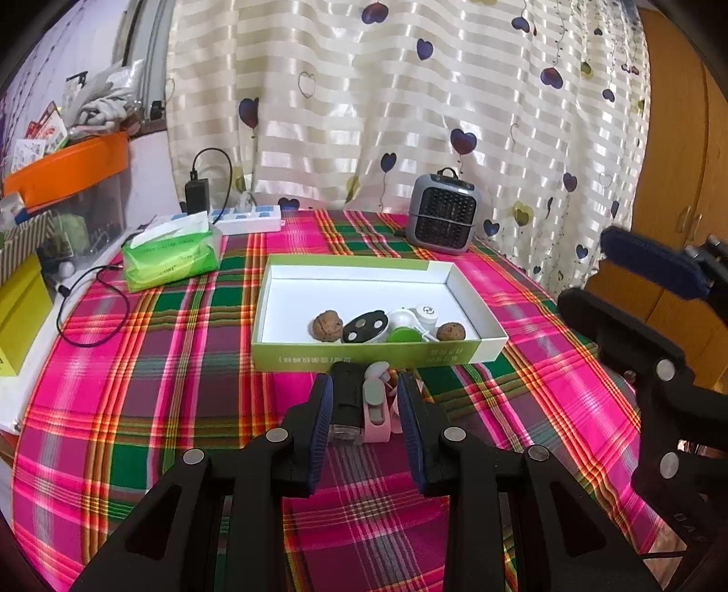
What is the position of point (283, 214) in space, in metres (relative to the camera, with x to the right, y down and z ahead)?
(-0.163, -0.192, 0.530)

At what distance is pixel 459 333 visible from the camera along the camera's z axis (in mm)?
272

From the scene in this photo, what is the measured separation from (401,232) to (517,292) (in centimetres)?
24.1

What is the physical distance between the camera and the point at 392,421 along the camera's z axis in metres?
0.190

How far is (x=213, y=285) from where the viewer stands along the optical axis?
30.8cm

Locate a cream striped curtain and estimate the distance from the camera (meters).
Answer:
[409, 105], 0.440 meters

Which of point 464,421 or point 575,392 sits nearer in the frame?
point 464,421

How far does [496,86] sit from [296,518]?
2.513 ft

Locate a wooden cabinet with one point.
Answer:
(678,150)

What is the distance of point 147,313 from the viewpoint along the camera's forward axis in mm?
250

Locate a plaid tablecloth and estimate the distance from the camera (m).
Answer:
(150, 364), 0.202 m

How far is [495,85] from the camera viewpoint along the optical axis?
42.2 centimetres

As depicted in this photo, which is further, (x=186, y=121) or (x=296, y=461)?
(x=186, y=121)

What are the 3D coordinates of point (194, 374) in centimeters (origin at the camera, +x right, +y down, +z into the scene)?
(-14.7, 5.7, 20.8)

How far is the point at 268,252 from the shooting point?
39.2 cm

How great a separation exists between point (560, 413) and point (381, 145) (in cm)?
53.2

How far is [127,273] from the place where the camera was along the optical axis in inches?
10.01

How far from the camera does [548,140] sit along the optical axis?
51.9cm

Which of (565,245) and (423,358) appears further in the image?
(565,245)

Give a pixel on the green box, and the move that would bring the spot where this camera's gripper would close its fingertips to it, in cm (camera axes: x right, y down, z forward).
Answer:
[377, 358], offset (1.1, 0.7, 10.4)

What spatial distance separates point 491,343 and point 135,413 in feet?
1.087
